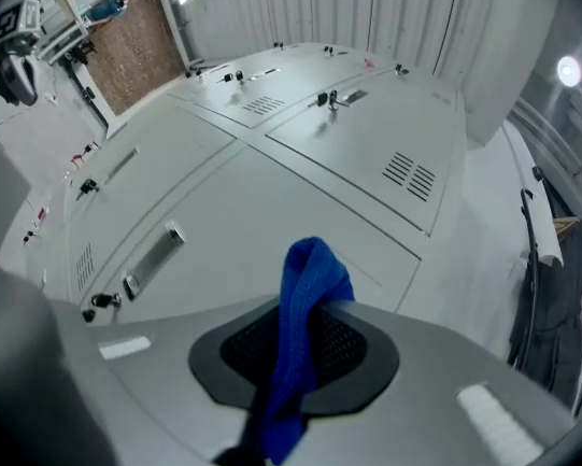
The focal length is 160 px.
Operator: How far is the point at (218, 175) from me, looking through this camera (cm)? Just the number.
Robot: 19.8
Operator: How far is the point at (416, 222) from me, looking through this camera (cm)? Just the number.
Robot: 15.4
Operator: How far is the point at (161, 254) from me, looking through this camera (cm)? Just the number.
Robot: 16.4
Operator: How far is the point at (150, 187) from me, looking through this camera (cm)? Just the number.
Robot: 20.5
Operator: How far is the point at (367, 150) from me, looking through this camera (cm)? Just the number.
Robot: 19.7
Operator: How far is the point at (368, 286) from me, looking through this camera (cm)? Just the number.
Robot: 13.7
